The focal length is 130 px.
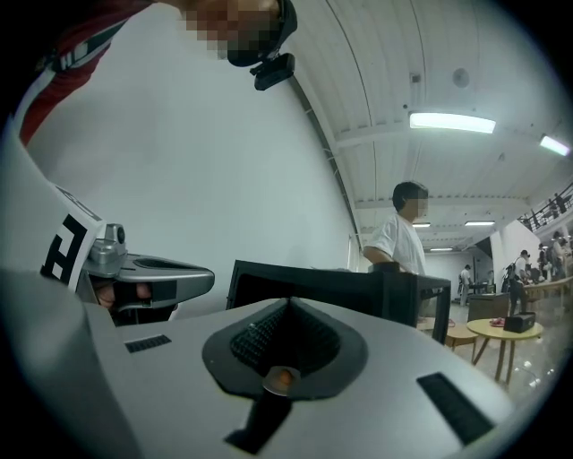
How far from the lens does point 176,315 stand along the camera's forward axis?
13.25 inches

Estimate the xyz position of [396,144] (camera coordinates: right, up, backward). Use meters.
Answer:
(2.099, 1.603, -1.955)

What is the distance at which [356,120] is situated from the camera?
1.75 m

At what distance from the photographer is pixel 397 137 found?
71.48 inches

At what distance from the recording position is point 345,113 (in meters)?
1.65

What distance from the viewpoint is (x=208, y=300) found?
0.45m

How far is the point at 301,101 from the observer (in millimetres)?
1563

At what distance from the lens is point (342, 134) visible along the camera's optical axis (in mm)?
2116

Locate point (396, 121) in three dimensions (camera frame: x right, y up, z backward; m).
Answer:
(1.840, 1.801, -1.562)

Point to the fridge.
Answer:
(313, 281)

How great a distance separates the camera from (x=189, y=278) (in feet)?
0.45
